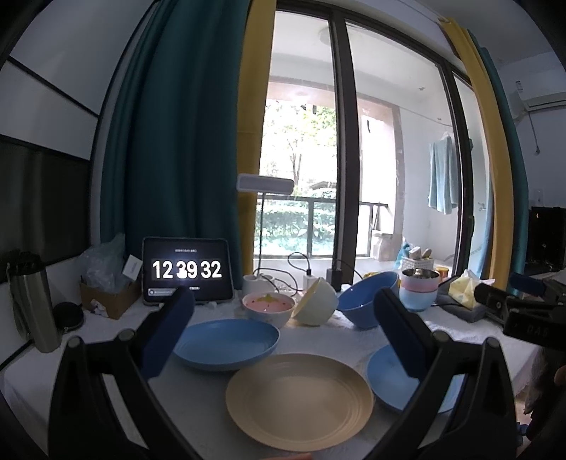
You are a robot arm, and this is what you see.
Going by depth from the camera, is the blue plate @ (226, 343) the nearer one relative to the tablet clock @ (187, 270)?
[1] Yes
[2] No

1

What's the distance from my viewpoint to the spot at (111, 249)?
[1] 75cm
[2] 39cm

2

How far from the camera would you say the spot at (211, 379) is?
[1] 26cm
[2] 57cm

1

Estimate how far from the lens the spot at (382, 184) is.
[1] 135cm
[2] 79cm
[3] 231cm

3

